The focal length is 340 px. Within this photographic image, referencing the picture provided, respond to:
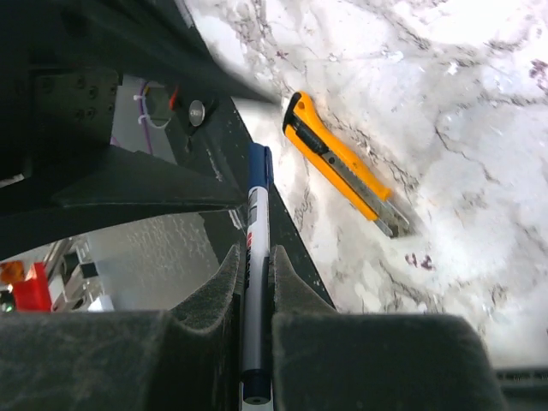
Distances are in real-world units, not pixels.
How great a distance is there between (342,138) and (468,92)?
0.315 feet

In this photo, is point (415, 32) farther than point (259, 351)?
Yes

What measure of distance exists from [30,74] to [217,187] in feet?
0.28

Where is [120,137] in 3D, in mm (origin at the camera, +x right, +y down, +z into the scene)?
(-254, -115, 542)

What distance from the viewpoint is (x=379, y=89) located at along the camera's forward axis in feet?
0.82

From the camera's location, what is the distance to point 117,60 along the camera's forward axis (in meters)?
0.10

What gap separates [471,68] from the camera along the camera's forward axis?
0.690ft

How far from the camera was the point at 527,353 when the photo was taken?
0.669 ft

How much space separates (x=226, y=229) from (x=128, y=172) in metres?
0.23

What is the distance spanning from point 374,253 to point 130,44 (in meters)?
0.22

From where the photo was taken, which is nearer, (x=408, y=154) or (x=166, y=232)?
(x=408, y=154)

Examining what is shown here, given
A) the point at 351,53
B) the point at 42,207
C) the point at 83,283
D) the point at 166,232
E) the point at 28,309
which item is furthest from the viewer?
the point at 28,309

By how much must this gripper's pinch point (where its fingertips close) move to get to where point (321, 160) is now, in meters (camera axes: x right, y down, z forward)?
(0.042, -0.058, 0.126)

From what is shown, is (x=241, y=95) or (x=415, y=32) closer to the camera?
(x=241, y=95)

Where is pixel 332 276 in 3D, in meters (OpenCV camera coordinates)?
(0.049, 0.060, 0.296)

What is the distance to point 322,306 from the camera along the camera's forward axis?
83mm

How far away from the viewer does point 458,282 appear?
0.23m

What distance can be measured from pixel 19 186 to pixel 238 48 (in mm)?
281

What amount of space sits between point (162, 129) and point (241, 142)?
0.520 ft

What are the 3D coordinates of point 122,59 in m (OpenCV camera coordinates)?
(-0.049, -0.047, 0.105)

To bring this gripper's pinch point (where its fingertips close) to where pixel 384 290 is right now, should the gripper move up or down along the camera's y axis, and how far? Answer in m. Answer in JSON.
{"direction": "down", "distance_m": 0.046}

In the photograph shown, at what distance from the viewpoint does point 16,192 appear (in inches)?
4.67

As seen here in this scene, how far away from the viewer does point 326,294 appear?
0.996ft

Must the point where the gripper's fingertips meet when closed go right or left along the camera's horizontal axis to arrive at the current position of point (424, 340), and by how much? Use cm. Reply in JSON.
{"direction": "right", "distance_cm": 2.1}

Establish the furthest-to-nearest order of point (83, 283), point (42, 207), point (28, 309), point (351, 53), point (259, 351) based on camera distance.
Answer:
1. point (28, 309)
2. point (83, 283)
3. point (351, 53)
4. point (42, 207)
5. point (259, 351)

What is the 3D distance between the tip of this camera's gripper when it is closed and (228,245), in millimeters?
242

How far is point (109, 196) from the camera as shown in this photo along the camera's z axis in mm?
132
